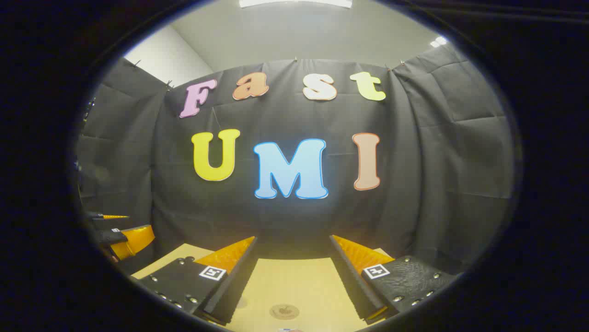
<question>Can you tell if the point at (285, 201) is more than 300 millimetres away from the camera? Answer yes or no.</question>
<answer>yes</answer>
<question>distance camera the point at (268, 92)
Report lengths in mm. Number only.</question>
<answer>634</answer>
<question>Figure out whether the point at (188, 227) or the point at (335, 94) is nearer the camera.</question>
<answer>point at (335, 94)</answer>
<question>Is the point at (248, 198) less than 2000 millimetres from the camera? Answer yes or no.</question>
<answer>yes</answer>
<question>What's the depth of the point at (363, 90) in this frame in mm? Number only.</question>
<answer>590</answer>
